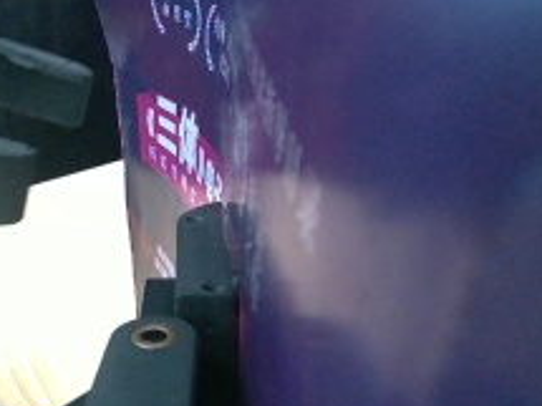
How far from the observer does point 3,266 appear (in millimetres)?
397

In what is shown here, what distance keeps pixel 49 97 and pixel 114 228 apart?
25.8 cm

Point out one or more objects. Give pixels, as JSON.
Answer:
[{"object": "cover", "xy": [447, 293]}]

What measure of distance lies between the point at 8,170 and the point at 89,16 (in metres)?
1.181

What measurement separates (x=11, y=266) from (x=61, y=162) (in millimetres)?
969

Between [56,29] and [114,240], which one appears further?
[56,29]

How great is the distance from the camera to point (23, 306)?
1.191 ft

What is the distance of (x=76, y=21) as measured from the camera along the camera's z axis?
117.4cm

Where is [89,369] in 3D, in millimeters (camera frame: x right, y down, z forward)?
(-112, 103, 324)

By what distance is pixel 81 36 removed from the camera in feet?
3.925

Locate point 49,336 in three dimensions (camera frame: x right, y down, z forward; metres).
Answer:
(-0.146, 0.088, 0.342)

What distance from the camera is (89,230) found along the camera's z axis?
449mm

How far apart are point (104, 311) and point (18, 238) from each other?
4.67 inches

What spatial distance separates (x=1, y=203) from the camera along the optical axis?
13.5cm

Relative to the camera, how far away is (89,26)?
3.934ft

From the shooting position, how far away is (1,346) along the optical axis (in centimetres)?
32.9
